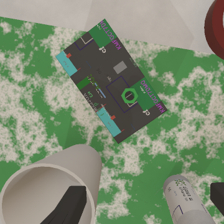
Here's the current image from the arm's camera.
[request] Tell me the along-axis distance from the gripper's tips to the box at pixel <109, 80>.
[reply] 9.9 cm.
[request] What's the straight-line gap from fingertip to the cup at pixel <50, 185>?
[reply] 18.2 cm.
[request] The gripper tips — how far from the bottle at pixel <185, 202>?
[reply] 12.5 cm.
